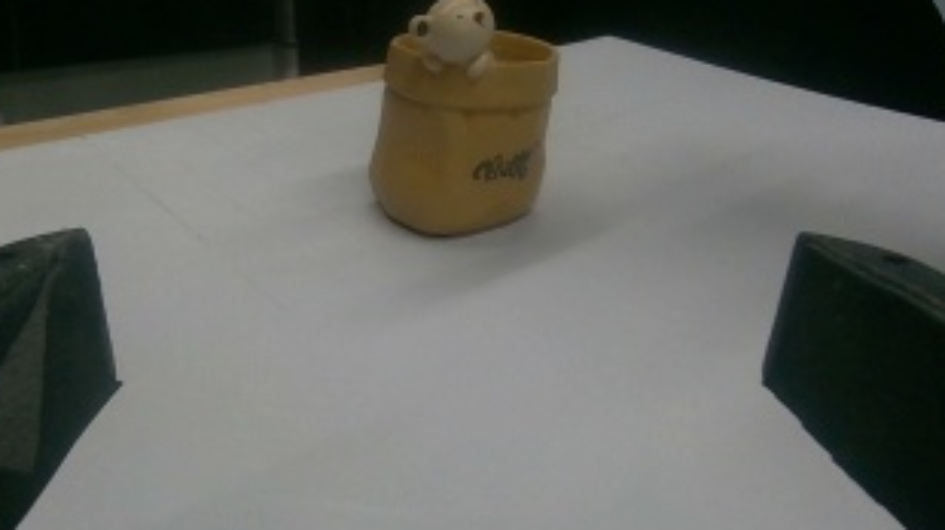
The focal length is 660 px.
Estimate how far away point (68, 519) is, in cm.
16.7
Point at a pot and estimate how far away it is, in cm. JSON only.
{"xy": [461, 135], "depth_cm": 27.6}
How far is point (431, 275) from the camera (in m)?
0.276
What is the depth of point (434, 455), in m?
0.193
